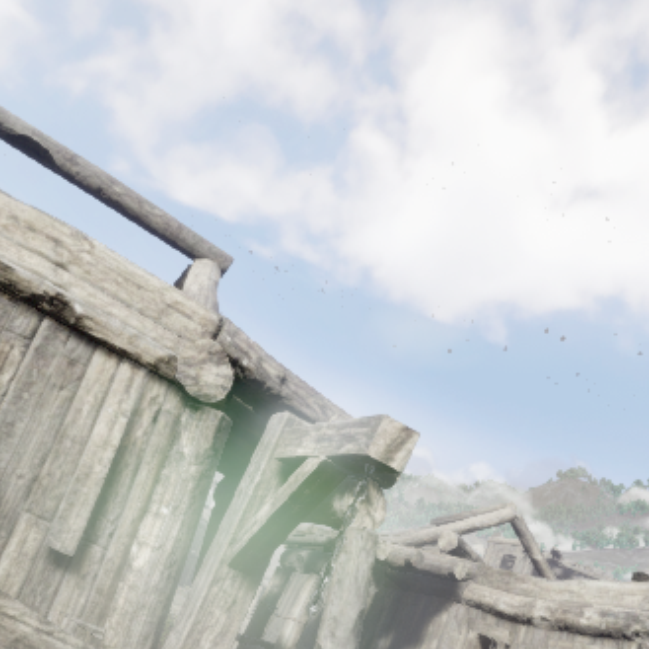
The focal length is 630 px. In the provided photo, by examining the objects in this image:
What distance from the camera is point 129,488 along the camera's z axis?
18.1 feet

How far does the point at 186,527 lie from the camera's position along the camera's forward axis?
5517mm

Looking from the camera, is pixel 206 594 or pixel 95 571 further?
pixel 95 571

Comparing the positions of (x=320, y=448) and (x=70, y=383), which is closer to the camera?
(x=320, y=448)

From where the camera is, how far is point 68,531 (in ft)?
16.7

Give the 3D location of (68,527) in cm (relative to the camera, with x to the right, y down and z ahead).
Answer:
(-202, 165, 510)

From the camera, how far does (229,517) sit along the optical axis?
12.0 ft

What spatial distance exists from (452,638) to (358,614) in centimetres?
682

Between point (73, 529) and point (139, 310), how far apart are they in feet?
6.49

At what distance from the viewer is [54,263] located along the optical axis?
19.0 feet

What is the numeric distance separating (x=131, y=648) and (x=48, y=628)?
646 millimetres

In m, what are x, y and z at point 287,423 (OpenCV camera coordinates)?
(-0.21, 0.61, 3.76)

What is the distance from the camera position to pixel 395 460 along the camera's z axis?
2616mm

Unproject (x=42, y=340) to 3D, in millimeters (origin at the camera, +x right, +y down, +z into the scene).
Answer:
(-2348, 167, 5534)

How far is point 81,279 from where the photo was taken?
5836mm

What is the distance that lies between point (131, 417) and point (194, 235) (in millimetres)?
6018

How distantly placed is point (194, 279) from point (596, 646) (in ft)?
25.8

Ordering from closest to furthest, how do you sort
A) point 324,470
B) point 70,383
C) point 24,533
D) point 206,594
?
point 324,470, point 206,594, point 24,533, point 70,383

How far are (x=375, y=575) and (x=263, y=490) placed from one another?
357 inches

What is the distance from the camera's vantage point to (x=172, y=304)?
6.12 m

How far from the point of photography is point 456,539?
12.4m

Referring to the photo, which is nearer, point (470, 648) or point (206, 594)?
point (206, 594)

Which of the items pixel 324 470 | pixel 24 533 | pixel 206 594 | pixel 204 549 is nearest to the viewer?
pixel 324 470
